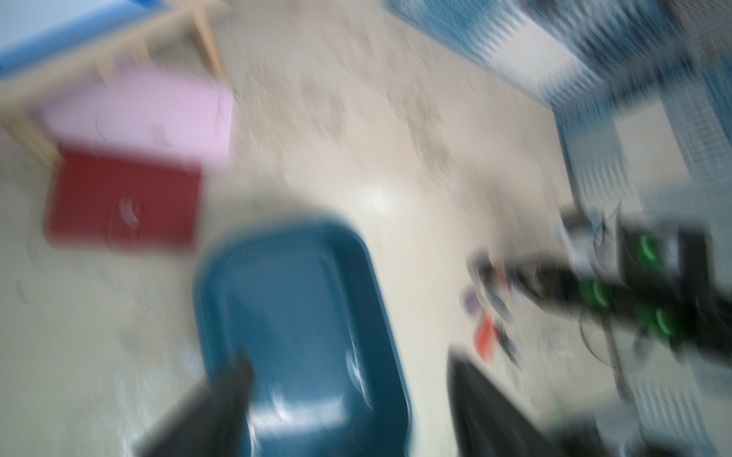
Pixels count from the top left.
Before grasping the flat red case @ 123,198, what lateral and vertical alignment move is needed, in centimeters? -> Left by 20.5 centimetres, up by 0.3 centimetres.
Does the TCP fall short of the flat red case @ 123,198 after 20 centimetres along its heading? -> No.
